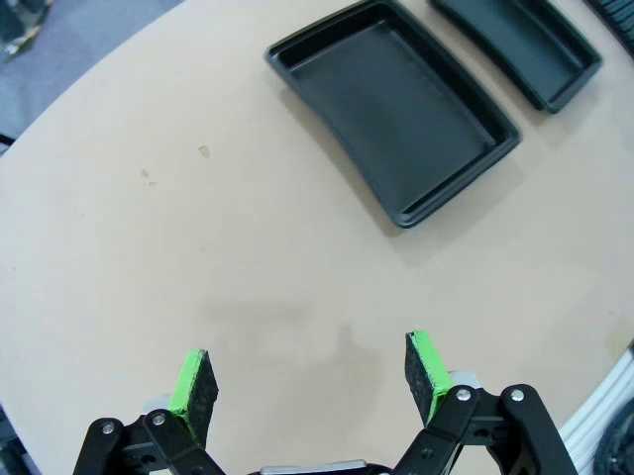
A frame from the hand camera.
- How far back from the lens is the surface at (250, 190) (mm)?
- 286 millimetres.
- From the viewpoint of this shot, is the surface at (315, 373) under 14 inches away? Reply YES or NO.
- YES.
